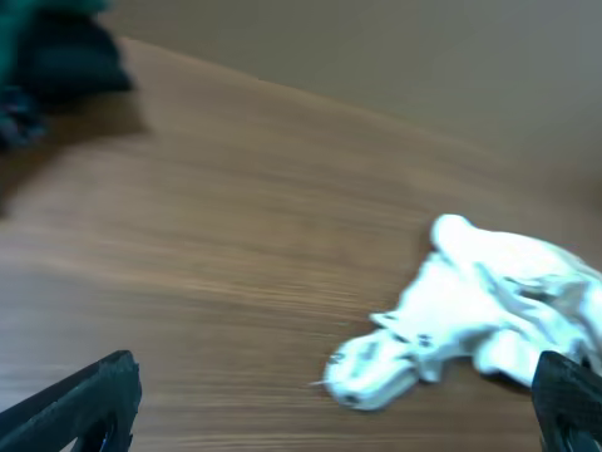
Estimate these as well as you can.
Tell me the along-axis distance from the gripper's tips to the white fabric at pixel (470, 313). Give it in centimeters. Answer: 17.1 centimeters
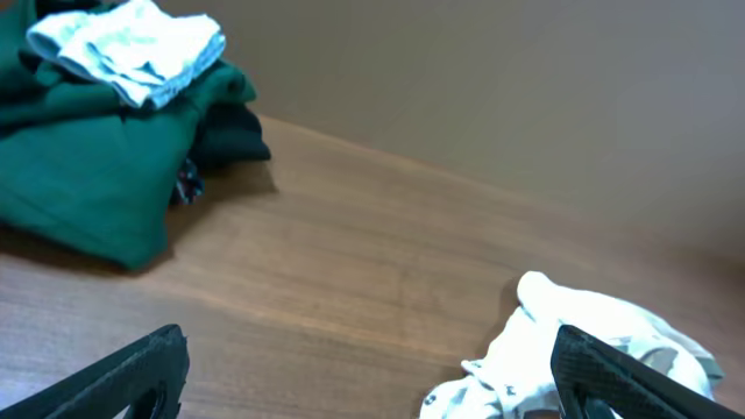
Tell me the along-axis distance from the gripper's tips to the white cloth at pixel (133, 48). Give it in centimeters. Answer: 27.0 centimeters
